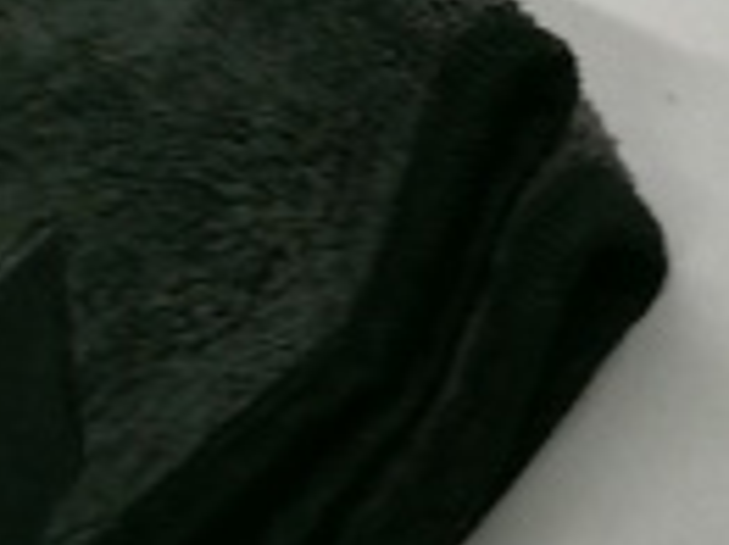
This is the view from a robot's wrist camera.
Input: What is the true 3D distance from the spot at pixel (x=648, y=241) to the spot at pixel (x=459, y=291)?
[A] 23 millimeters
[B] 39 millimeters
Output: [A] 23 millimeters
Input: How far from the camera would you say the spot at pixel (x=325, y=91) is?
[A] 78 millimeters
[B] 142 millimeters
Output: [B] 142 millimeters
Input: What is the distance between the spot at pixel (x=364, y=308) and the spot at pixel (x=470, y=280), measured point to point?
Output: 12 millimeters
